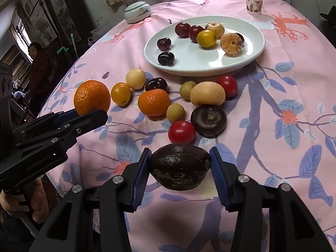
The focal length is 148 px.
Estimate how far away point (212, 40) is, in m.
0.260
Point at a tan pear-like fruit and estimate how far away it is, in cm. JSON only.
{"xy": [207, 94], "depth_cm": 17.4}
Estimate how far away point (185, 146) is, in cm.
10.7
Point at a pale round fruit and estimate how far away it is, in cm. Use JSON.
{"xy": [135, 79], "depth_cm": 24.5}
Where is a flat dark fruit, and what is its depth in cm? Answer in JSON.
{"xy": [208, 121], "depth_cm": 17.1}
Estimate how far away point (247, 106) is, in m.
0.190
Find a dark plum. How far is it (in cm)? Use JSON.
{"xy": [157, 85], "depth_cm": 22.0}
